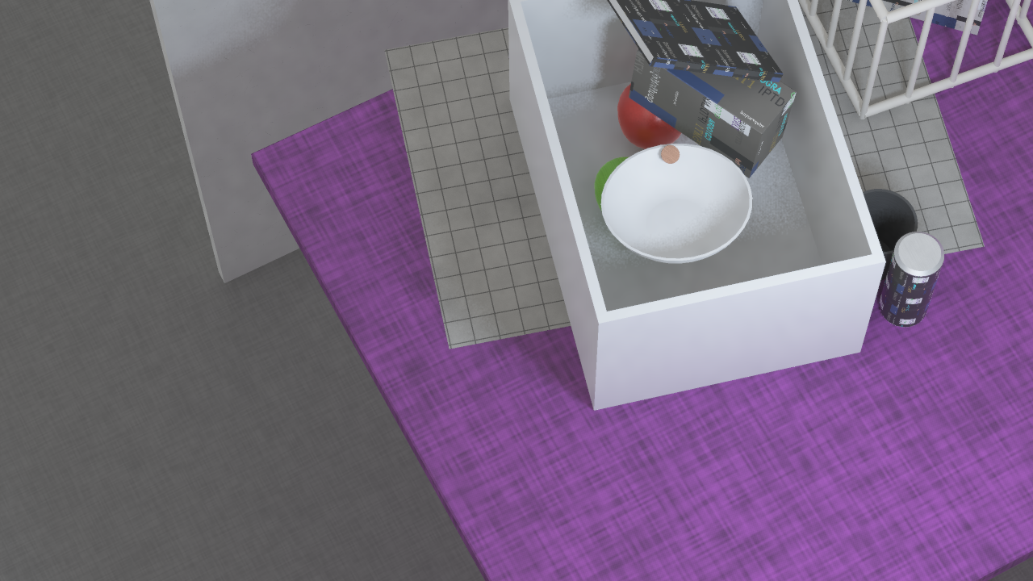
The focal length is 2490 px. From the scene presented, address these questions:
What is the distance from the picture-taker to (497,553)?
8.610 feet

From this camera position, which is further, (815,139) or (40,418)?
(40,418)

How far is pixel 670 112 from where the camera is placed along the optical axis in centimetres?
273.1

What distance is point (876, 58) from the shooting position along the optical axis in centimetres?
273.3

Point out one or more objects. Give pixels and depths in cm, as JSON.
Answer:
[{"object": "can", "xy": [911, 278], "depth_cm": 262.8}, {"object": "coin", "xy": [670, 154], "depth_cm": 266.8}]

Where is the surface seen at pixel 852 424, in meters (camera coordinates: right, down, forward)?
(0.362, 0.144, 2.687)

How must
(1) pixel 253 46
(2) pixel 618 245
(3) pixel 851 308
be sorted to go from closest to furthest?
(3) pixel 851 308, (2) pixel 618 245, (1) pixel 253 46

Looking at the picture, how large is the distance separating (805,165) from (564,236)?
303 mm

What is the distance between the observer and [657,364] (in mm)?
2624

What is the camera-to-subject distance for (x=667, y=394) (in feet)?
8.869

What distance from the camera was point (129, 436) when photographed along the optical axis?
352.6 centimetres

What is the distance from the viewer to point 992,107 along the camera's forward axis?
2.859 meters

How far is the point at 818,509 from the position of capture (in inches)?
104.09

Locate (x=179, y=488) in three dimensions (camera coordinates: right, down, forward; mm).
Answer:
(-472, 278, 3491)

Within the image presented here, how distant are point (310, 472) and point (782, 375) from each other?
99.2 cm

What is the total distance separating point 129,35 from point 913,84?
145.1 cm

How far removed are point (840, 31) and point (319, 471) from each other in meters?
1.046

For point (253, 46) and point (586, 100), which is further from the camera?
point (253, 46)
